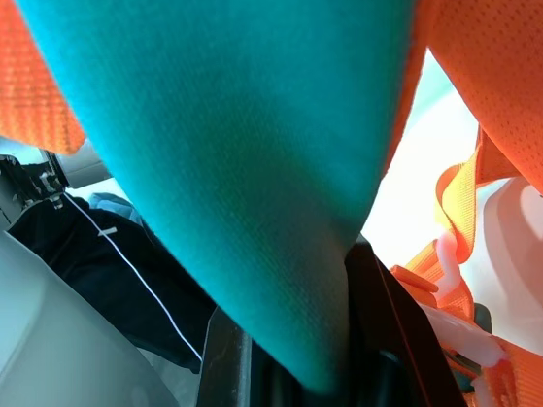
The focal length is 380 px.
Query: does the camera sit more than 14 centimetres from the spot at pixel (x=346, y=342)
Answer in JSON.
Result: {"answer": false}
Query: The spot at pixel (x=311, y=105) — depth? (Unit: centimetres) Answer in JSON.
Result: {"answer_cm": 5.6}
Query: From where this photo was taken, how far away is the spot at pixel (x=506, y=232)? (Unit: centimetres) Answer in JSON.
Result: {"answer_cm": 23.4}
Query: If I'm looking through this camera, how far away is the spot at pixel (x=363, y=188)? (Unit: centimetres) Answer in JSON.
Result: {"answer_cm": 6.6}
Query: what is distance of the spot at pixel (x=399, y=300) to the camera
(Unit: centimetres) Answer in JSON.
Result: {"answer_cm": 6.8}
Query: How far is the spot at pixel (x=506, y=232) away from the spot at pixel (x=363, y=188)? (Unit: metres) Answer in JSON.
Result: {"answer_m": 0.213}
